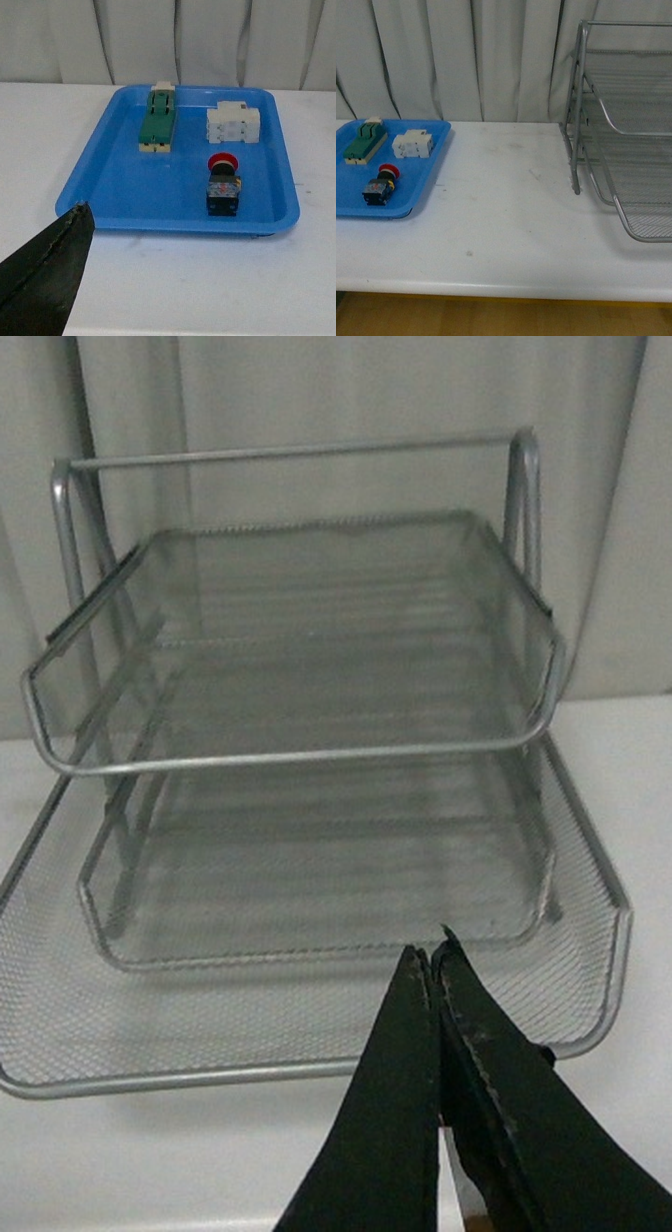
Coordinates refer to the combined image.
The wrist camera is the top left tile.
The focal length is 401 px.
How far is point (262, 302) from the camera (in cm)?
36.6
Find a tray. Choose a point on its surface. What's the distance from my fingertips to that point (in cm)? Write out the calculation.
Where the fingertips would meet: at (246, 209), depth ≈ 10.2 cm
Tray: at (122, 200), depth ≈ 47.4 cm
Forward = object depth − fingertip depth = 47.4 − 10.2 = 37.2 cm
Right of the fingertips ≈ -11.5 cm
Down from the fingertips ≈ 6.8 cm
Distance = √(forward² + right² + down²) = √(37.2² + (-11.5)² + 6.8²) = 39.5 cm
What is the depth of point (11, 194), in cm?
48.1
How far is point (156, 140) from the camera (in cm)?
54.5
